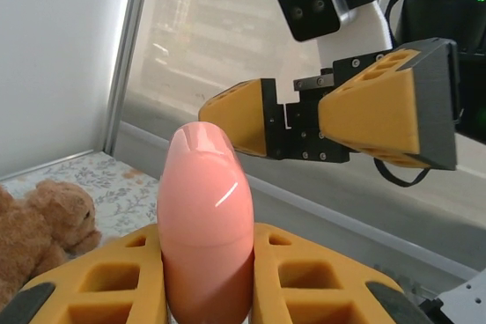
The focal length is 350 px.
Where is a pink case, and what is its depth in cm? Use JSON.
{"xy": [204, 204], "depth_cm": 6.9}
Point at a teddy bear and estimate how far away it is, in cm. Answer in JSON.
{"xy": [25, 237], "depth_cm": 46.5}
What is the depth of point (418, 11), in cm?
24.6
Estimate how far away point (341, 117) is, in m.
0.142
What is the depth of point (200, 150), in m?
0.077
